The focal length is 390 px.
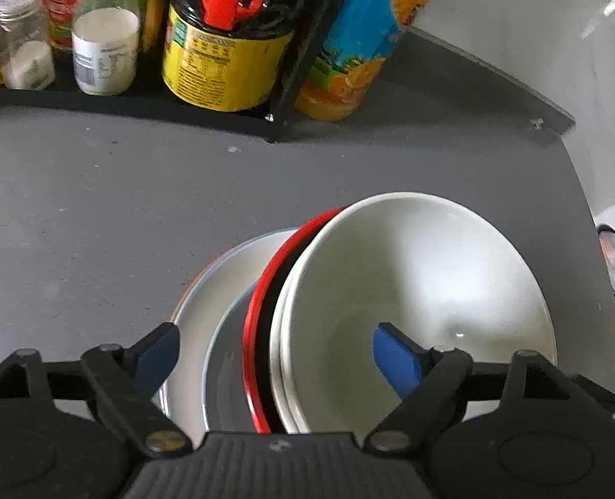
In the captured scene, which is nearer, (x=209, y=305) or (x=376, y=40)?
(x=209, y=305)

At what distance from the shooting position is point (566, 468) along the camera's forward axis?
0.154ft

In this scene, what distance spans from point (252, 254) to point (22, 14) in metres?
0.257

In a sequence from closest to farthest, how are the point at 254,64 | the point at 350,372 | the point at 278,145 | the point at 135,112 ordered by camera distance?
the point at 350,372, the point at 254,64, the point at 135,112, the point at 278,145

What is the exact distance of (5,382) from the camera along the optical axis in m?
0.068

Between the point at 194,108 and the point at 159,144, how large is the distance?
1.68 inches

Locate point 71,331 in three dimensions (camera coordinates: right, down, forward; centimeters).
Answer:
(-15.7, 5.7, 21.8)

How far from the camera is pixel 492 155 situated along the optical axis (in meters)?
0.473

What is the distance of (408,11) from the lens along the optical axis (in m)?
0.246

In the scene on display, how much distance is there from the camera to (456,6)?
408mm

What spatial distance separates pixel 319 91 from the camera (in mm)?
330

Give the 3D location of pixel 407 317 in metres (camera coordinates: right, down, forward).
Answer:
(0.060, 0.041, 0.221)

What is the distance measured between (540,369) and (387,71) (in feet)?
1.490

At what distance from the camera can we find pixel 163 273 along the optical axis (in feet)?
0.849

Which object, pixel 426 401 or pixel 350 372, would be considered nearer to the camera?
pixel 426 401

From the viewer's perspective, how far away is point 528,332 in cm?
18.1

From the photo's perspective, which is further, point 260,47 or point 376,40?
point 376,40

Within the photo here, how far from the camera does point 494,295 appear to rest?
19.8 centimetres

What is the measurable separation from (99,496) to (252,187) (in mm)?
285

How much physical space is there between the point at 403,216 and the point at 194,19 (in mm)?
191

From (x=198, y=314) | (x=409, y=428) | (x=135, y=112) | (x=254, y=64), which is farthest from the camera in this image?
(x=135, y=112)

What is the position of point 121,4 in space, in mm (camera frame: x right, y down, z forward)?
(-140, -189, 225)

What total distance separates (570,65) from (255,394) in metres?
0.677
